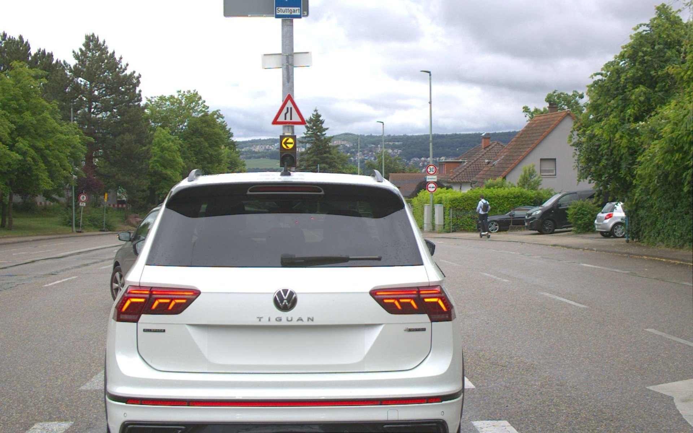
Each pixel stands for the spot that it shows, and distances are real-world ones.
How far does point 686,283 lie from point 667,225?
16.3 meters

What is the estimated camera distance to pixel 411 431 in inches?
217

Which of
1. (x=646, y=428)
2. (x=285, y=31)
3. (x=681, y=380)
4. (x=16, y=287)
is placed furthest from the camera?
(x=285, y=31)

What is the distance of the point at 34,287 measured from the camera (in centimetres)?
2239

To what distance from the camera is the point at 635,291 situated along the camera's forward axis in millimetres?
21161

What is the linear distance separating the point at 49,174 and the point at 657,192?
1750 inches

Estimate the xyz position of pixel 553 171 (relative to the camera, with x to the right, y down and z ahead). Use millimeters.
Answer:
(12466, -2383, 73485)

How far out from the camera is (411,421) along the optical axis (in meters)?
5.48

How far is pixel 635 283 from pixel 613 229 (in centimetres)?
2645

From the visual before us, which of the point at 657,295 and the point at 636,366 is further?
the point at 657,295

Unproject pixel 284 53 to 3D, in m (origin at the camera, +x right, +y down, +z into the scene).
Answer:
(-1.38, -3.66, 28.85)

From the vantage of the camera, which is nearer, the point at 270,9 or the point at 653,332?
the point at 653,332

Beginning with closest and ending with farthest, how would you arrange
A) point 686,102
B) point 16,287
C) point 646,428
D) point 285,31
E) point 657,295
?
point 646,428 → point 657,295 → point 16,287 → point 285,31 → point 686,102

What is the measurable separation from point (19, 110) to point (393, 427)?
58.4m

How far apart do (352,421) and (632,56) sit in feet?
126

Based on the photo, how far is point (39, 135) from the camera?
7434cm

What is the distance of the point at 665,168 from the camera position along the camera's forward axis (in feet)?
116

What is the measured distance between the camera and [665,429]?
8309mm

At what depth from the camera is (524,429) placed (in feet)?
27.0

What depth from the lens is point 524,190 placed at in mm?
64887

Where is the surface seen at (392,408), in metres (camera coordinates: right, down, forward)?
(0.21, 0.86, 5.47)

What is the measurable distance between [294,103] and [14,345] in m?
16.1

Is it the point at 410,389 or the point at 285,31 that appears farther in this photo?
the point at 285,31
